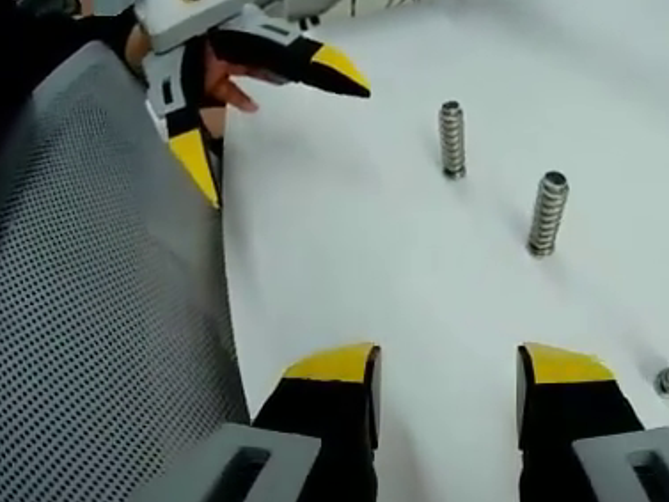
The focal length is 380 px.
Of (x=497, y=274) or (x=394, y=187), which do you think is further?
(x=394, y=187)

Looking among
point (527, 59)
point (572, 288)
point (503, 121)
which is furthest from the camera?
point (527, 59)

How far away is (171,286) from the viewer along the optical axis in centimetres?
24.5

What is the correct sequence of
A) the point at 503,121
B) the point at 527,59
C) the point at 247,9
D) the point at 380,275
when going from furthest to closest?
the point at 527,59, the point at 503,121, the point at 247,9, the point at 380,275

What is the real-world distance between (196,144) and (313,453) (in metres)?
0.194

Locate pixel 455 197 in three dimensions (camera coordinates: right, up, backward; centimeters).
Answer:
(8.1, 3.6, -24.3)

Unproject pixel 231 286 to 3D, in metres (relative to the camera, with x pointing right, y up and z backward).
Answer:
(-0.071, -0.026, -0.251)

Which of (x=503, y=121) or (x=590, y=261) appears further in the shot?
(x=503, y=121)

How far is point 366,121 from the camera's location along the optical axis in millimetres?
326

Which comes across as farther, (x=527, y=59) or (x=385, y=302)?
(x=527, y=59)

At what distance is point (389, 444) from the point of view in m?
0.165

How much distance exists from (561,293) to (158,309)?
0.789 ft

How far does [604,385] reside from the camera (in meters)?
0.070

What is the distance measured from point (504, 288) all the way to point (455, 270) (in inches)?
1.22

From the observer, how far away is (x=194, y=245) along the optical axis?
0.287 meters

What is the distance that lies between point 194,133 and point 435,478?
225mm

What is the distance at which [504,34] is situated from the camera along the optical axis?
0.382 meters

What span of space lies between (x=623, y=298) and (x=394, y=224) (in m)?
0.150

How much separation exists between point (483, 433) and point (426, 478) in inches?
1.35

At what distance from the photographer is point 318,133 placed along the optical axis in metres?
0.333

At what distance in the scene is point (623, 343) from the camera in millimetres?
149

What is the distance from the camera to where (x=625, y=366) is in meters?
0.142

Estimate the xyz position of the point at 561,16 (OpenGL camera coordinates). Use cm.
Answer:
(31.3, 33.6, -39.0)
